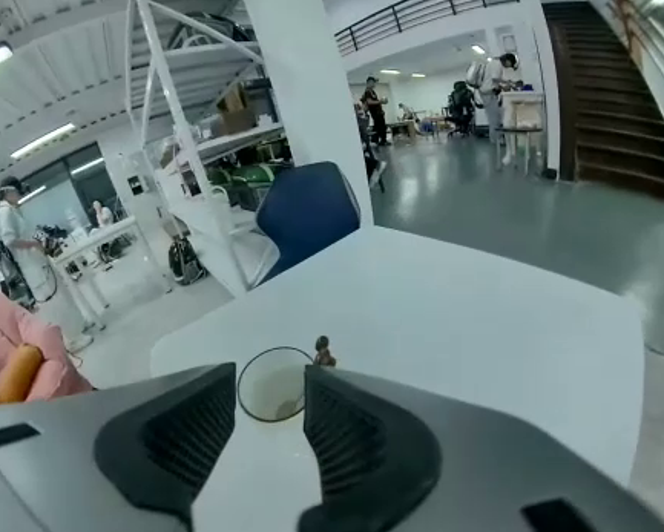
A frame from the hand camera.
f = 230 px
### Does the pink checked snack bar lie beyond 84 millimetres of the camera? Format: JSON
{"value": null}

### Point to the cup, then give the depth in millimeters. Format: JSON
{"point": [273, 388], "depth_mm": 192}

